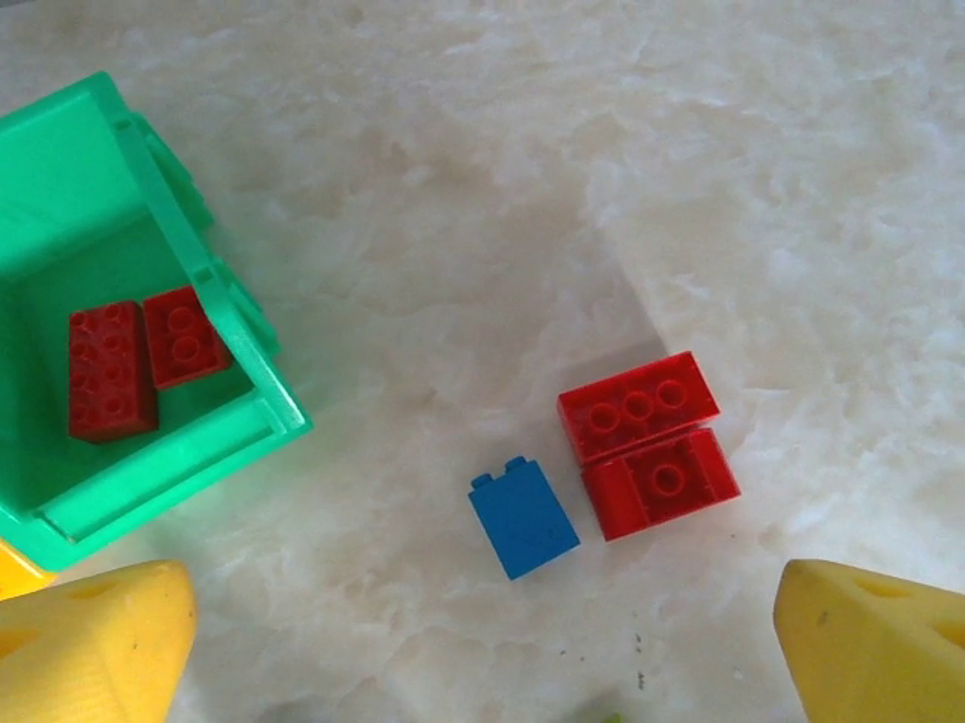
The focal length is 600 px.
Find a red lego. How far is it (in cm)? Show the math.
Pixel: (112, 398)
Edge pixels: (104, 306), (114, 439)
Size in the image = √((114 - 104)² + (439 - 306)²) = 133 px
Real size ≈ 6.5 cm
Distance from the camera = focal length · real size / size in the image = 600 · 6.5 / 133 = 29.3 cm
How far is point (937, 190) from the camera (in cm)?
31.3
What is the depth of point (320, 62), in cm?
36.3
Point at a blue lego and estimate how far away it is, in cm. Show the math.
Pixel: (517, 508)
Edge pixels: (500, 476), (546, 562)
Size in the image = √((546 - 500)² + (562 - 476)²) = 98 px
Real size ≈ 3.8 cm
Distance from the camera = focal length · real size / size in the image = 600 · 3.8 / 98 = 23.3 cm
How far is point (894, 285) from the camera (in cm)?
29.6
